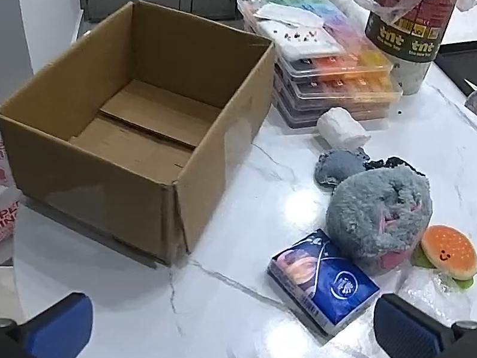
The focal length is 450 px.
Test: the blue tissue pack width greater than 4 centimetres? Reply YES or NO. Answer: YES.
For the grey-blue cloth @ (337, 165) and the blue tissue pack, which is farther from the camera? Answer: The grey-blue cloth.
I'd like to know the distance between the cardboard box @ (131, 135) and the grey-blue cloth @ (337, 165). Answer: 20.0 centimetres.
